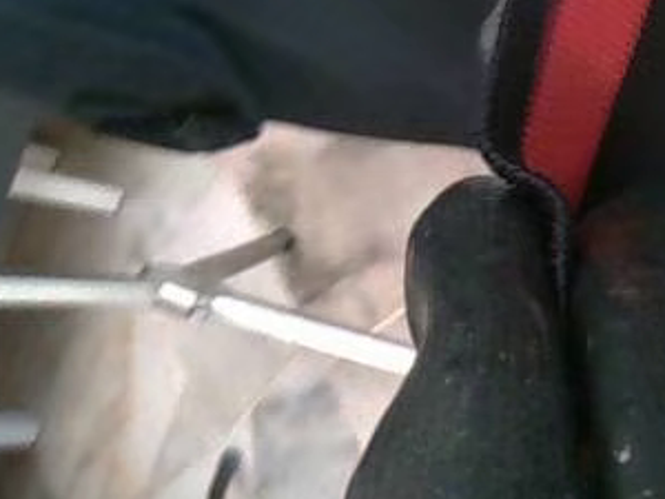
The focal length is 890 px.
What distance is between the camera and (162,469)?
1.124 m

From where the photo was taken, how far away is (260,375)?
1007 millimetres

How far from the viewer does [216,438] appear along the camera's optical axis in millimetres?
1053

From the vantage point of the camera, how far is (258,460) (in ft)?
3.246

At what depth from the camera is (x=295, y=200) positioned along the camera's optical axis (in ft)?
3.280

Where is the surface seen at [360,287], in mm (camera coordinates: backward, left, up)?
(-914, -32, -37)

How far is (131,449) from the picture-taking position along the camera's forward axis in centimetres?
118.0

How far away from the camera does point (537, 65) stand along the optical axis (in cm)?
8.1

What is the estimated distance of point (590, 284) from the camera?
0.074 meters

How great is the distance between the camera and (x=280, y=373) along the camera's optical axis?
0.982 meters

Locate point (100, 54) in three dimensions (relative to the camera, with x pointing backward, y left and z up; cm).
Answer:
(-40.6, 9.9, 8.5)

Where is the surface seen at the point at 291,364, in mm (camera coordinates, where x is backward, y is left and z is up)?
(-972, 39, -122)

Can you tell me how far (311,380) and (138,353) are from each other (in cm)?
33.5
